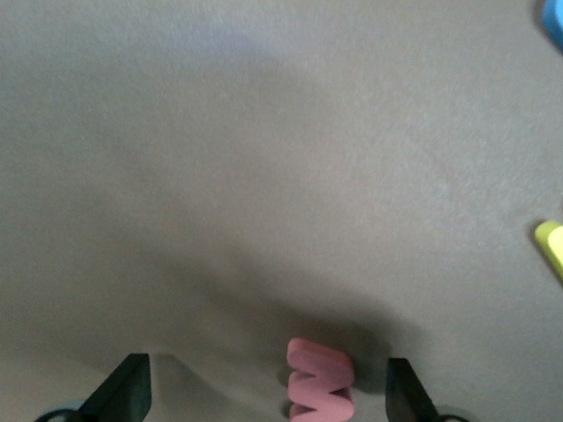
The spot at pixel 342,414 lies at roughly 0.14 metres from the camera.
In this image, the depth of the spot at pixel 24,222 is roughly 0.14 metres.
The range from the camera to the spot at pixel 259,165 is 0.14 metres.
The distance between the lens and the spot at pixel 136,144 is 0.14 metres.
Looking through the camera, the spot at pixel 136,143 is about 0.14 metres away.
